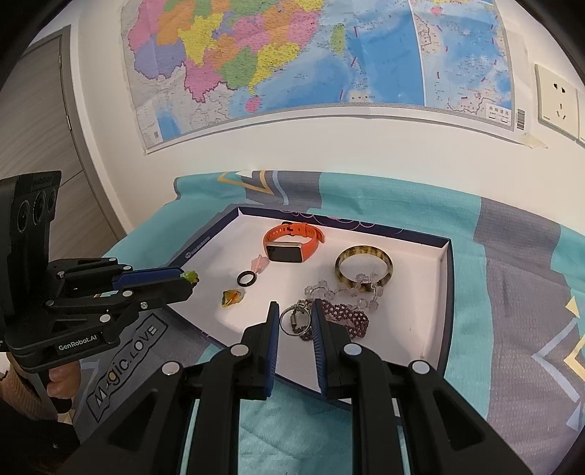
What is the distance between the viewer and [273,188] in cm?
40.1

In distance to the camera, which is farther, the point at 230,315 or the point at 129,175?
the point at 129,175

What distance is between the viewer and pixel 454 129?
203 millimetres

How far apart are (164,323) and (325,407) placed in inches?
7.64

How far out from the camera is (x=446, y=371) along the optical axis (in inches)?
5.10

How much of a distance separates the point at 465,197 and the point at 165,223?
54.9 centimetres

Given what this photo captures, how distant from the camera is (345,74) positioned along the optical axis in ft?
0.755

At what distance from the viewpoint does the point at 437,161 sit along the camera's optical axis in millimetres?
245

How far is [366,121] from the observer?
10.40 inches

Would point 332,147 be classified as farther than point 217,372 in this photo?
Yes

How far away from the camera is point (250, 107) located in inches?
13.14

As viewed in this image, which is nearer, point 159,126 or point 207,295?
point 207,295

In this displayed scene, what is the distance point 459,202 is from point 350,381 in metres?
0.298

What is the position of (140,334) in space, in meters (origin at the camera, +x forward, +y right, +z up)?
(0.208, -0.181, -0.097)

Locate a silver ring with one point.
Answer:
(294, 322)

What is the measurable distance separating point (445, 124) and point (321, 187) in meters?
0.217

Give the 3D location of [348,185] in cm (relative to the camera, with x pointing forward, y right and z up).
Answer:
(32.4, 8.3, 10.2)

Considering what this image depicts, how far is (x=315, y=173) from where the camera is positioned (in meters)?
0.350
